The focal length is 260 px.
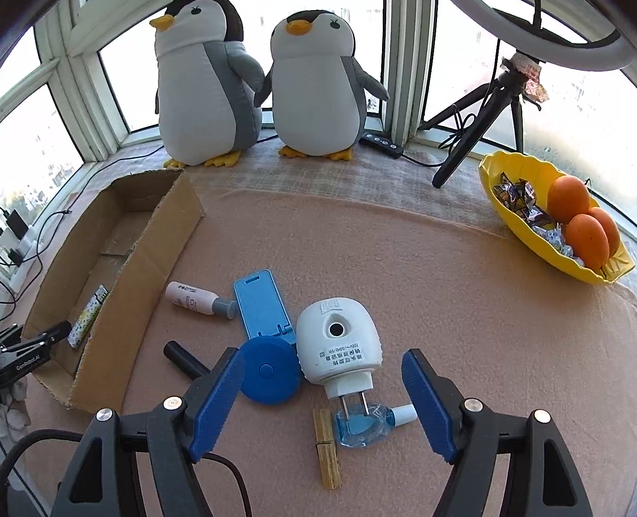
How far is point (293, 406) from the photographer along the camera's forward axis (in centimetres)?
16.4

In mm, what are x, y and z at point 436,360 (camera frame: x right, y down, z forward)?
(92, 77, 176)

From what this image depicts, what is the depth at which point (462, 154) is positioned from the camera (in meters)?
0.26

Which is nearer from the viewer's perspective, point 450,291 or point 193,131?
point 450,291

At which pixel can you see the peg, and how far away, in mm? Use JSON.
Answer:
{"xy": [327, 449], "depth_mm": 135}

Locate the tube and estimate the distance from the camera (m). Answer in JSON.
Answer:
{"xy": [195, 300], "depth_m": 0.201}

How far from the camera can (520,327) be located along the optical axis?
0.600 ft

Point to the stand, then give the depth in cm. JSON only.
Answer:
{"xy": [260, 306], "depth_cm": 20.9}

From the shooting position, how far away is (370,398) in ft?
0.54

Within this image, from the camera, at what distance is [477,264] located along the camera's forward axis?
22.7cm

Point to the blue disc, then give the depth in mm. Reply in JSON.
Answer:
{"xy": [268, 371], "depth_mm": 164}

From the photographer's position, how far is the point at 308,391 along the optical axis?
0.559 feet

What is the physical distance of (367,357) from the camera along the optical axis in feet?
0.45

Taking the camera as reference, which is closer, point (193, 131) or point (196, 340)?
point (196, 340)

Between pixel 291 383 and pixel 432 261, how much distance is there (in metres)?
0.17

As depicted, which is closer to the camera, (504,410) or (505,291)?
(504,410)

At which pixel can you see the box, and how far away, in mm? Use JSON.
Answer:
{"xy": [153, 251], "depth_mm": 205}

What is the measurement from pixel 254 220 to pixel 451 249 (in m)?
0.21

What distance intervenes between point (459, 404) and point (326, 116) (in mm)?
318

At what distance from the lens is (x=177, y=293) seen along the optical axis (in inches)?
8.07

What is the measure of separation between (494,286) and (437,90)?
0.30 m

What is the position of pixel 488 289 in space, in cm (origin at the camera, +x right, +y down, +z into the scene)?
(16.2, 2.6, 20.9)

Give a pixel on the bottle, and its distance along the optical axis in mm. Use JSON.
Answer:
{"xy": [365, 424], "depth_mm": 142}
